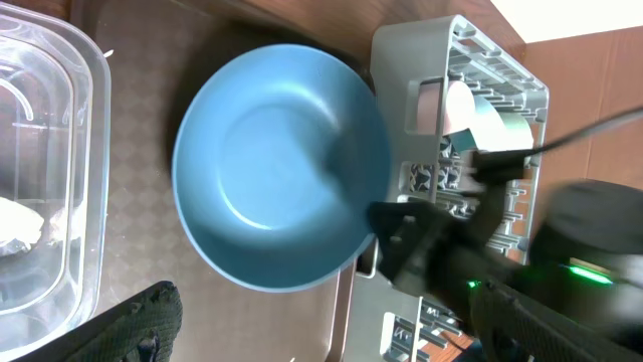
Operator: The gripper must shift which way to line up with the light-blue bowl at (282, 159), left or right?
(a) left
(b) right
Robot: a
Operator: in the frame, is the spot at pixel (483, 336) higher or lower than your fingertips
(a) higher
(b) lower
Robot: b
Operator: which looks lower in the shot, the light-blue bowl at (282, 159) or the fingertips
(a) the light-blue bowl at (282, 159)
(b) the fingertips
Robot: b
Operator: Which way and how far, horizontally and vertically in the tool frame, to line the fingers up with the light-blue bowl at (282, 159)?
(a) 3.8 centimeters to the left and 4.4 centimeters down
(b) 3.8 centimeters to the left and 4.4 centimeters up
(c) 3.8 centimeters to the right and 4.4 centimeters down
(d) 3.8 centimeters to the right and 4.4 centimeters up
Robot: a
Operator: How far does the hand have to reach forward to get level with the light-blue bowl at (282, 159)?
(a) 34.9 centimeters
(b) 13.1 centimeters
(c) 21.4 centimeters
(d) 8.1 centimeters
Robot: c
